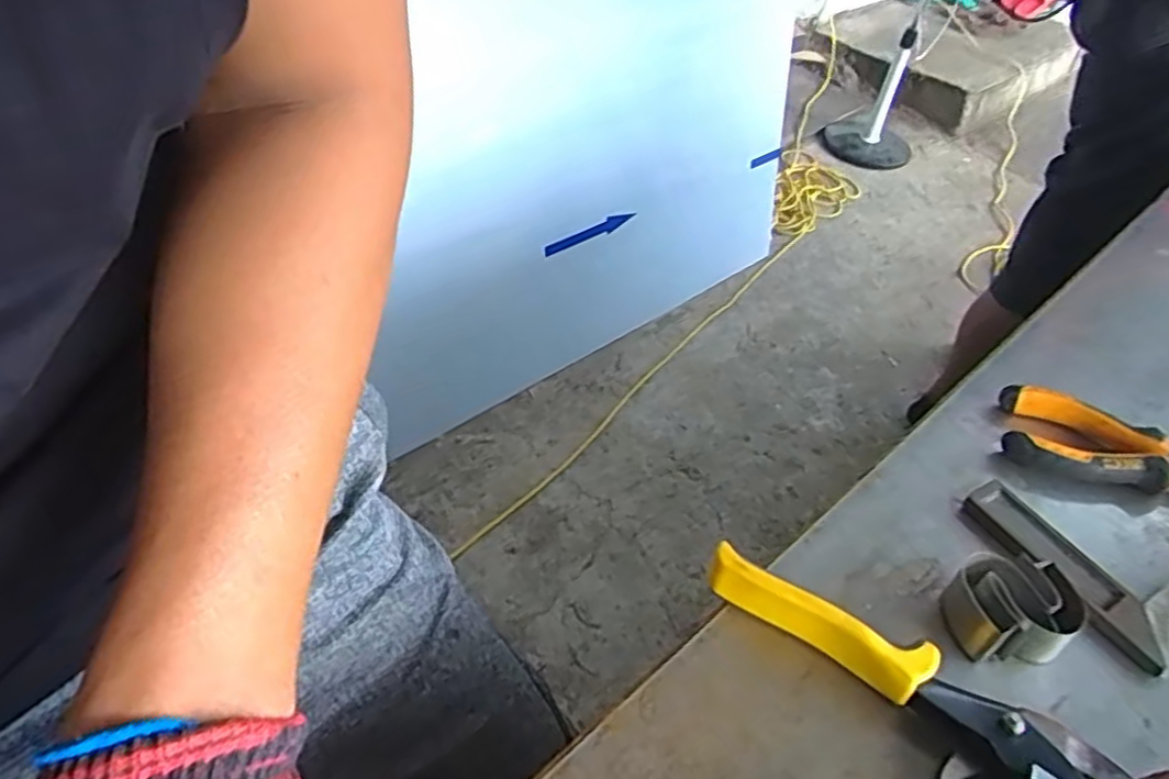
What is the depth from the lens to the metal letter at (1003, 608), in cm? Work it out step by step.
Edges: (939, 609), (1086, 609)
Physical size across the view ≈ 7.0 cm
Size in pixels = 1086 − 939 = 147 px
Focal length ≈ 770 px
Distance = focal length × physical size ÷ size in pixels = 770 × 7.0 ÷ 147 = 36.7 cm
